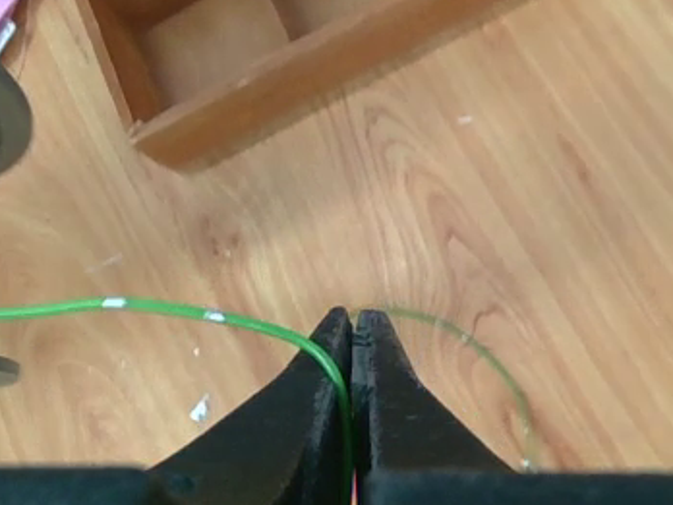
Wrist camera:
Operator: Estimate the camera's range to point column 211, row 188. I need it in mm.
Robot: About 434 millimeters
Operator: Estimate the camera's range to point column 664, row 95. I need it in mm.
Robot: About 378 millimeters
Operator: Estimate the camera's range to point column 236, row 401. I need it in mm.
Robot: About 411 millimeters
